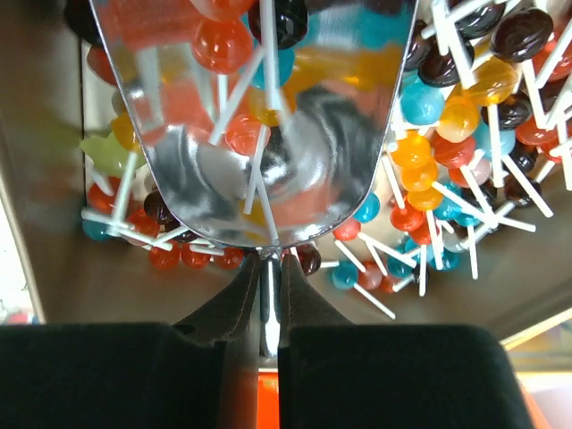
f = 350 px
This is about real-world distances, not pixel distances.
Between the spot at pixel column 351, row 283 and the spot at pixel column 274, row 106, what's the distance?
4.7 inches
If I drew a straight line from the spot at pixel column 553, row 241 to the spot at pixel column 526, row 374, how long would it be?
5.0 inches
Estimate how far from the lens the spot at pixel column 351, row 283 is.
7.4 inches
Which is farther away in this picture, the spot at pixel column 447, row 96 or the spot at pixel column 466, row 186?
The spot at pixel column 466, row 186
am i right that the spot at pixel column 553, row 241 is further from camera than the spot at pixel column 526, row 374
No
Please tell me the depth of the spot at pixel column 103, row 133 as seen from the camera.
4.7 inches
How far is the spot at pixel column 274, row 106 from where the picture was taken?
3.7 inches
